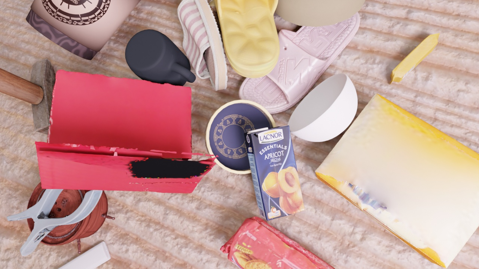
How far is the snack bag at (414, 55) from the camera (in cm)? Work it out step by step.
Endpoints: (389, 82), (439, 34)
True size ~ 10.5 cm
Size in pixels = sqrt((439 - 389)**2 + (82 - 34)**2) = 69 px
Focal length ~ 340 px
Distance from the camera = focal length * true size / size in pixels = 340 * 10.5 / 69 = 51.7 cm
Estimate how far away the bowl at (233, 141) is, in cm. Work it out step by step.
Endpoints: (254, 102), (219, 166)
True size ~ 11.6 cm
Size in pixels = sqrt((254 - 219)**2 + (166 - 102)**2) = 73 px
Distance from the camera = focal length * true size / size in pixels = 340 * 11.6 / 73 = 54.0 cm
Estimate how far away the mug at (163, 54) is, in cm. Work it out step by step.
Endpoints: (133, 36), (182, 85)
True size ~ 12.2 cm
Size in pixels = sqrt((182 - 133)**2 + (85 - 36)**2) = 69 px
Distance from the camera = focal length * true size / size in pixels = 340 * 12.2 / 69 = 60.1 cm
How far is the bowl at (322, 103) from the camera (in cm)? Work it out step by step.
Endpoints: (294, 135), (350, 79)
True size ~ 11.7 cm
Size in pixels = sqrt((350 - 294)**2 + (135 - 79)**2) = 79 px
Distance from the camera = focal length * true size / size in pixels = 340 * 11.7 / 79 = 50.4 cm
